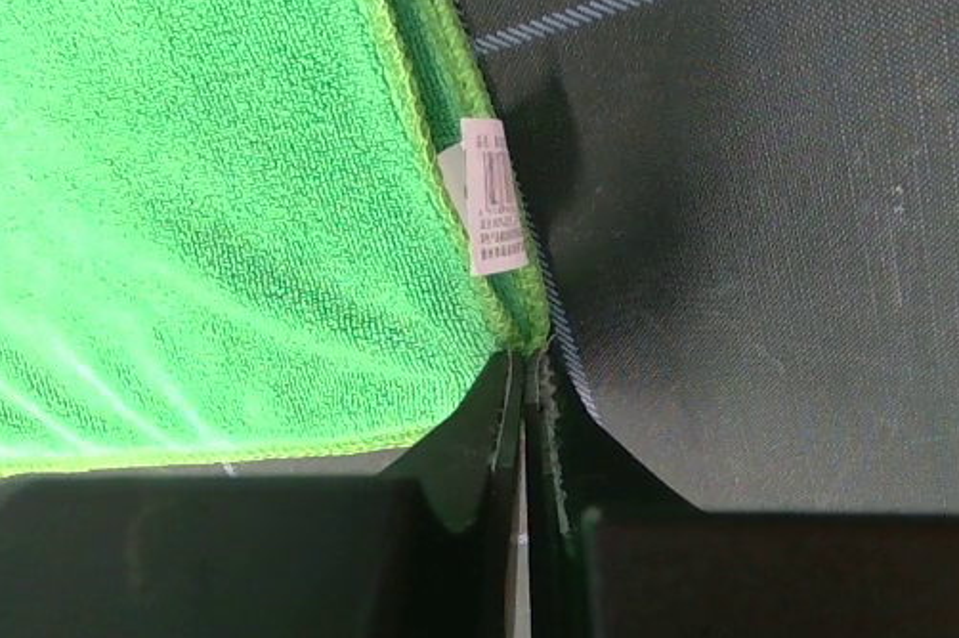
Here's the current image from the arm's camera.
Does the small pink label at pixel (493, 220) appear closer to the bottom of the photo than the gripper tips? Nope.
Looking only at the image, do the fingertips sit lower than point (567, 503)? Nope.
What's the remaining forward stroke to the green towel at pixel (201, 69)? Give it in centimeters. 3.7 cm.
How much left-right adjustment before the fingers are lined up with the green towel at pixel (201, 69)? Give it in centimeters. Left: 6.0 cm.
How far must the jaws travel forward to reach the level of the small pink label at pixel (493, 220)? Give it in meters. 0.009 m.
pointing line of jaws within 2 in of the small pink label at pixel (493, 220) Yep.
